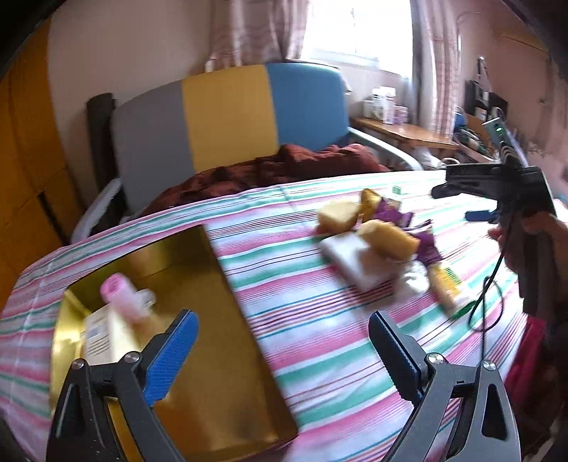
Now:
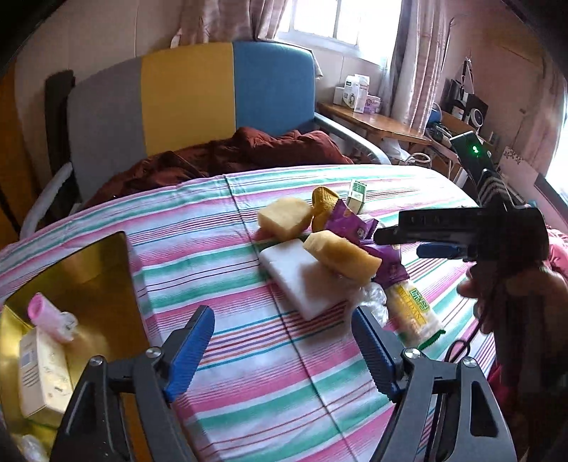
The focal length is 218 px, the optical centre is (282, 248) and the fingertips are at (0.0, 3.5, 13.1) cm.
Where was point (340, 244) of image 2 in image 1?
[387, 228]
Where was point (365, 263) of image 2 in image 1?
[407, 244]
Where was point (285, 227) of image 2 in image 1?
[340, 221]
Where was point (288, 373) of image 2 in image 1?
[352, 332]
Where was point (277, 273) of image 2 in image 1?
[336, 257]
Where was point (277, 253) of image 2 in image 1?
[335, 242]
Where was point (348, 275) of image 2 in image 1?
[394, 255]
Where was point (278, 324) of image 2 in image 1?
[340, 295]
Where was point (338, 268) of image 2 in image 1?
[387, 250]
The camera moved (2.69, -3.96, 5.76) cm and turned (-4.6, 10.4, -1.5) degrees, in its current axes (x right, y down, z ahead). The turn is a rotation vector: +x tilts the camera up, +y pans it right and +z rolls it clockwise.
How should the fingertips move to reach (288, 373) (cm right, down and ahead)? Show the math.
Match in image 1: (352, 332)
Lens distortion: too large to triangulate
Depth ≈ 17.9 cm
Right of the camera ≈ 0.6 cm
Down from the camera ≈ 11.6 cm
From the fingertips = (right, down, depth) − fingertips = (0.6, 11.6, 17.9) − (0.0, 3.5, 13.1) = (0.6, 8.1, 4.8) cm
Would the fingertips close on that exact spot? no
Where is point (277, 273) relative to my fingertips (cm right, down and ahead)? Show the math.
Match in image 1: (336, 257)
Lens distortion: small
Without the rotation = (336, 257) rotated by (4.6, -10.4, 1.5) degrees = (295, 240)
Parallax in y = 240 − 273 = -33 px
Pixels from centre = 240 − 248 = -8 px
Depth = (focal length × move down − pixels from centre × move ahead) ÷ parallax = (218 × (-3.96) − (-8) × 5.76) ÷ (-33) = (-863.28 − (-46.08)) ÷ (-33) = -817.2 ÷ (-33) = 24.8 cm
Right of the camera = (x − centre x) × depth ÷ focal length = (277 − 282) × 24.8 ÷ 218 = -0.6 cm
Down from the camera = (y − centre y) × depth ÷ focal length = (273 − 248) × 24.8 ÷ 218 = 2.8 cm
From the fingertips = (right, down, depth) − fingertips = (-0.6, 2.8, 24.8) − (0.0, 3.5, 13.1) = (-0.6, -0.7, 11.7) cm
Would the fingertips close on that exact spot? no
